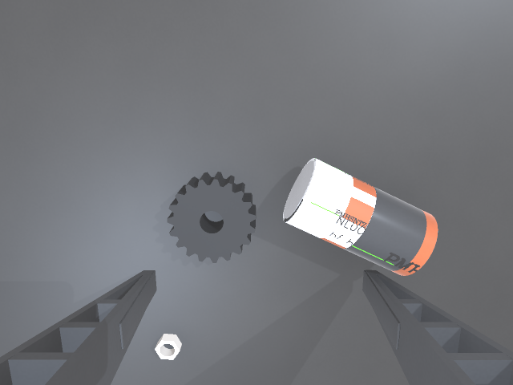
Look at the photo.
Q1. Need to know: does aligning with the battery at pixel 361,218 require a leftward move of the jaws? Answer yes or no.
A1. no

Q2. To reach the nut at pixel 166,351, how far do I go left or right, up or down, forward or back (cm)? Count left and up and forward as positive.
A2. [4.2, -3.9, 0.8]

Q3. pointing at the gear at pixel 208,231: required horizontal and vertical move
In cm, please. Use signs: + is left and up.
A3. [1.9, 2.2]

Q4. Distance-wise, which is closer to the fingertips: point 502,121 or point 268,101?
A4. point 268,101

Q5. Alignment to point 222,28, two components please: lateral and vertical. In cm, please. Use signs: + is left and up.
A5. [1.4, 9.6]

Q6. What depth would a depth sensor at the camera report for the battery at pixel 361,218 (cm)?
A6. 12.2

Q7. Along the gripper's pointing direction, how far is the fingertip plane from point 222,28 (cm)?
A7. 0.6

Q8. From the wrist camera's point of view, how high or low is the battery at pixel 361,218 relative to the gripper's aim (cm)? Use signs: + is up.
A8. 3.2

